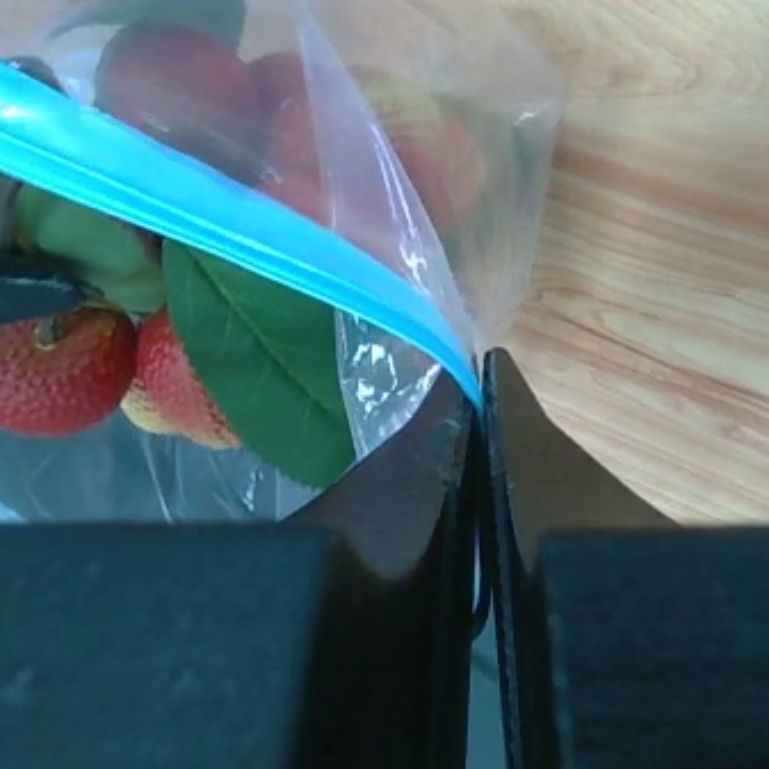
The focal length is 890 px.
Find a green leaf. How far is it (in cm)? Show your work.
Pixel: (258, 341)
Endpoints: (197, 371), (334, 351)
Size in the image = √((334 - 197)² + (371 - 351)²) = 138 px
True size ≈ 2.6 cm
Depth = focal length × true size / size in the image = 890 × 2.6 / 138 = 16.8 cm
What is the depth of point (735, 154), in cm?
30.1
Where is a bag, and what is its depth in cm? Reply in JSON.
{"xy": [274, 252], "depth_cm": 12.2}
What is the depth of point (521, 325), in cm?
33.5
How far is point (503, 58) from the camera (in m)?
0.330
